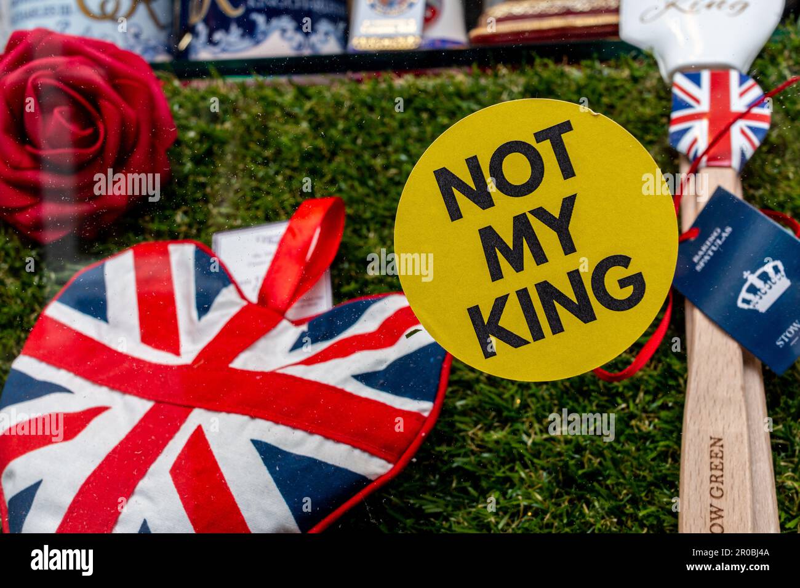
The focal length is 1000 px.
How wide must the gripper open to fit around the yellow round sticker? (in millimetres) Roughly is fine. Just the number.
81

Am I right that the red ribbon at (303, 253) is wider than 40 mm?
No.

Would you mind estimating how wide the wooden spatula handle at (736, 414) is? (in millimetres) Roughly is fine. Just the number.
25

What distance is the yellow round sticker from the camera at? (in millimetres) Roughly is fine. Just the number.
290

